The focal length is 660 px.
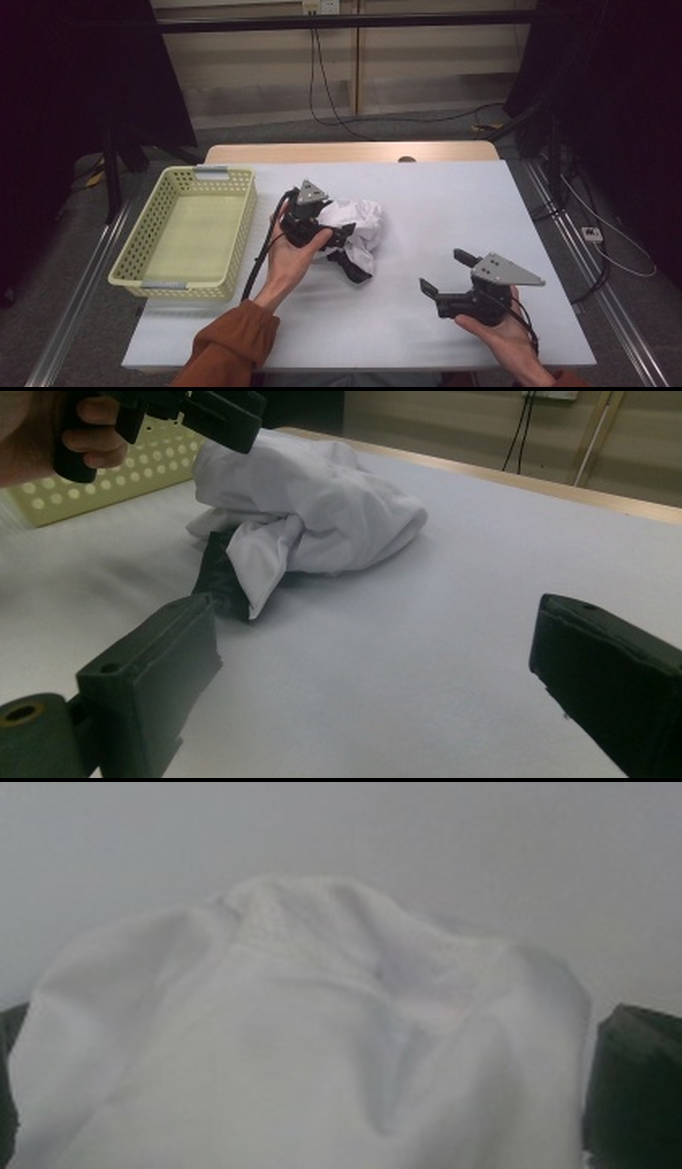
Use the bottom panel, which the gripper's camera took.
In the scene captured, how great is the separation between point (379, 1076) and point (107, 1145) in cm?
4.4

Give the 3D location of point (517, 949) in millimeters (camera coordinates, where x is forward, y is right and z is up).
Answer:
(130, 32, 5)

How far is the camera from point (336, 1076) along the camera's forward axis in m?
0.104

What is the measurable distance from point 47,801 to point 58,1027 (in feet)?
0.555

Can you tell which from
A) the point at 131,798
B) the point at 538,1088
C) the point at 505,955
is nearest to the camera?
the point at 538,1088

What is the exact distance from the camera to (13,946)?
225 millimetres

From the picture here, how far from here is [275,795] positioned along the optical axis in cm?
31.2

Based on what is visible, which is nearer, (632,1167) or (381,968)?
(632,1167)

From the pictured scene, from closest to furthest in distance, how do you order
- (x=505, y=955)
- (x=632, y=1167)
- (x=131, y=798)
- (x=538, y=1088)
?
(x=632, y=1167) → (x=538, y=1088) → (x=505, y=955) → (x=131, y=798)

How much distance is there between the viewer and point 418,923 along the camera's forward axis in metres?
0.155

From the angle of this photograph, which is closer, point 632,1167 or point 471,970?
point 632,1167

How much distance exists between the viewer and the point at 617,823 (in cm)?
33.6

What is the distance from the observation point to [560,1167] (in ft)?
0.336

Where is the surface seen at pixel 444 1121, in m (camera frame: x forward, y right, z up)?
(0.100, 0.015, -0.022)

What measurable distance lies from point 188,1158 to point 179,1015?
32 millimetres

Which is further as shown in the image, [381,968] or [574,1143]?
[381,968]

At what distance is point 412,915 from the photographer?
15.7 centimetres

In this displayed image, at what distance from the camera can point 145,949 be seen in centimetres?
15.8

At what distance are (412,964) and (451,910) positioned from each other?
13.8 centimetres

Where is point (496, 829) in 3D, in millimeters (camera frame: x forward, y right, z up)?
(320, 70, 67)

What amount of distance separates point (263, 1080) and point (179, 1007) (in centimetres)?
2.8

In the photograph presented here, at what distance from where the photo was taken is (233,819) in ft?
0.967

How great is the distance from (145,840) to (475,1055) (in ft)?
0.684
